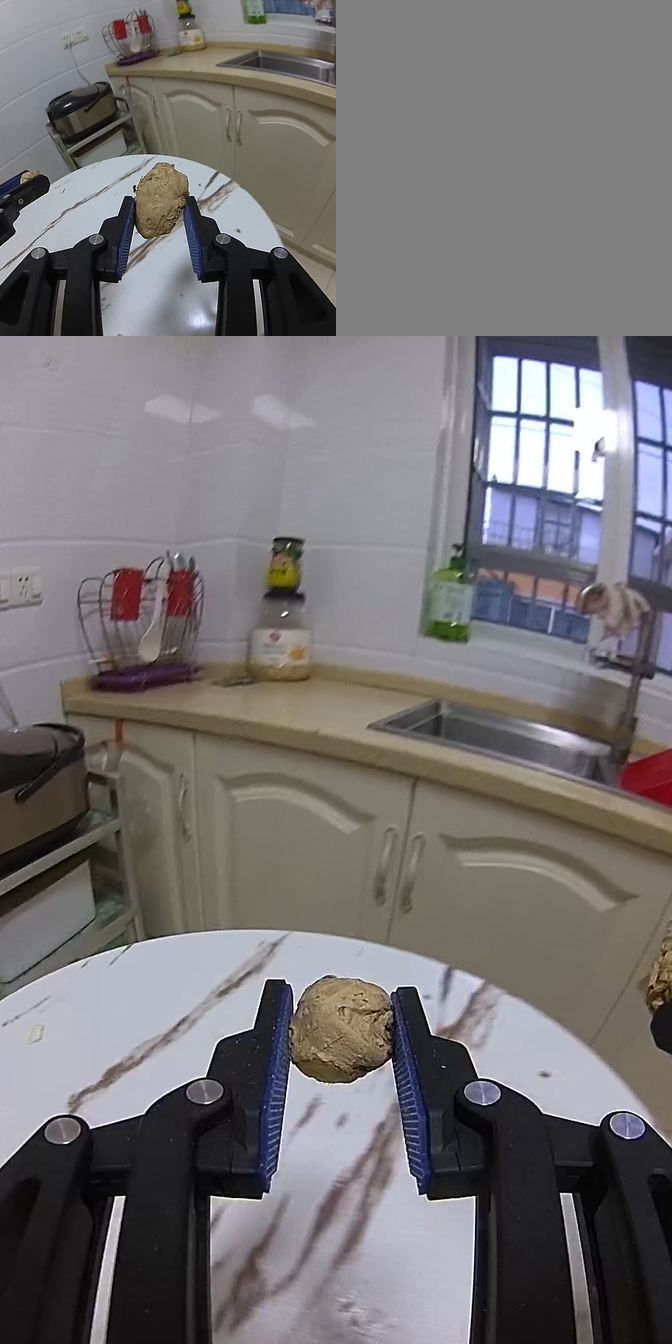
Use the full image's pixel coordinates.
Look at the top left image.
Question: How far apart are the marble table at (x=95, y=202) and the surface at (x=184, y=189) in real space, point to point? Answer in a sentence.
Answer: A straight line from the marble table at (x=95, y=202) to the surface at (x=184, y=189) would be 28.5 centimetres long.

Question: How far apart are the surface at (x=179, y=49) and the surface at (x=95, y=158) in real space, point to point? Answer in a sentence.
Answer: A straight line from the surface at (x=179, y=49) to the surface at (x=95, y=158) would be 82.8 centimetres long.

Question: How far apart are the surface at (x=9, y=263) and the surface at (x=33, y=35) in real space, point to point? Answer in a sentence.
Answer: A straight line from the surface at (x=9, y=263) to the surface at (x=33, y=35) would be 104.8 centimetres long.

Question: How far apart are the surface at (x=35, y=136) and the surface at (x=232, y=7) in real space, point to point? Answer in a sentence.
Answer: A straight line from the surface at (x=35, y=136) to the surface at (x=232, y=7) would be 135.4 centimetres long.

